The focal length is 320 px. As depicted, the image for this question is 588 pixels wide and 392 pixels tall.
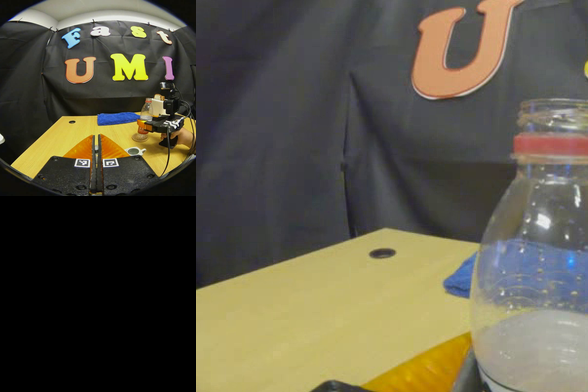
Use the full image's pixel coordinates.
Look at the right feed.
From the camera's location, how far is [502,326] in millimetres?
90

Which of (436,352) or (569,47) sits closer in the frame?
(436,352)

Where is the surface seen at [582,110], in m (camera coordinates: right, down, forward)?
(0.055, -0.031, 0.079)

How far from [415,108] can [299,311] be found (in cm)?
56.3

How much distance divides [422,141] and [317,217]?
0.47m

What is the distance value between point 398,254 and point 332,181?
1.591ft

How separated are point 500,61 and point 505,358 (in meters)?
0.61

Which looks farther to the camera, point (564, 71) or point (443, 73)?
point (443, 73)

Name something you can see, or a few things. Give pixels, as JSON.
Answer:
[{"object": "water bottle", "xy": [555, 295]}]

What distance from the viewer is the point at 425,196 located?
0.72m

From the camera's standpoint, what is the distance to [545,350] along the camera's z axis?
80 millimetres

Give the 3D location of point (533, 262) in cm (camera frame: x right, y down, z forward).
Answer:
(4.0, 2.3, 8.5)

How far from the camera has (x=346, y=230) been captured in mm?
1038

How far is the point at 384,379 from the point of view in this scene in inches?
4.07

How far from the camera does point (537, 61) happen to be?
0.48 m

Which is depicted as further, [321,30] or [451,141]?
[321,30]

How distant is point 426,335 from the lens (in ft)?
0.99

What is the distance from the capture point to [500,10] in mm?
552
